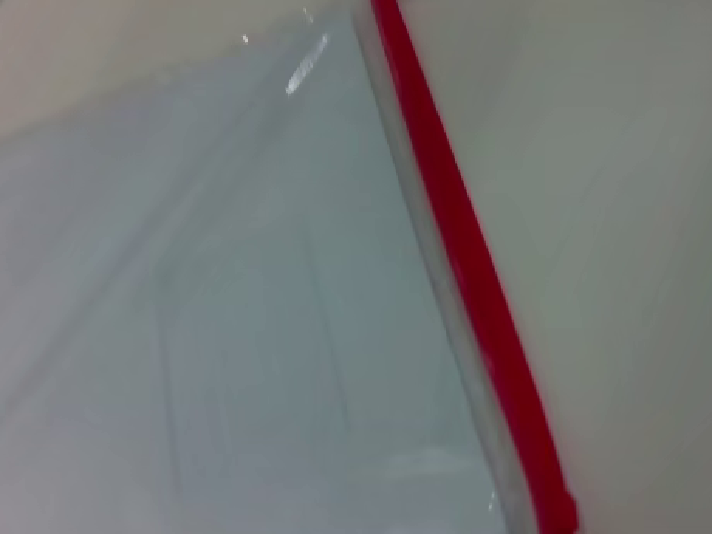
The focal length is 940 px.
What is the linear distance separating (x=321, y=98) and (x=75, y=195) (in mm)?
111

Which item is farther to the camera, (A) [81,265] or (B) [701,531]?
(A) [81,265]

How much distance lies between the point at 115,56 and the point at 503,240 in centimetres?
22.3

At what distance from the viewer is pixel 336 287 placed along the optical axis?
322 millimetres

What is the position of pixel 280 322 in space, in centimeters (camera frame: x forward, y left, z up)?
(32.2, 2.6, -1.9)

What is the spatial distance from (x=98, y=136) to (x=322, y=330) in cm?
15.9

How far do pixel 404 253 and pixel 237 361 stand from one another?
68 millimetres

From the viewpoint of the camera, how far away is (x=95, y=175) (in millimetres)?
396

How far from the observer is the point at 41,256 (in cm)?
38.0

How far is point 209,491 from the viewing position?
29.5 centimetres

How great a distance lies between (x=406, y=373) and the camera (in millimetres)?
295

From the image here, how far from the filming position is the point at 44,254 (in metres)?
0.381

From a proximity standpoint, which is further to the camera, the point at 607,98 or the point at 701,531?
the point at 607,98

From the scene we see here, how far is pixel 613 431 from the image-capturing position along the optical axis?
262mm

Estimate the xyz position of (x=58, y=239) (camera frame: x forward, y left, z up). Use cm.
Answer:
(38.3, 12.1, 1.1)

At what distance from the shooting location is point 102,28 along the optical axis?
17.81 inches
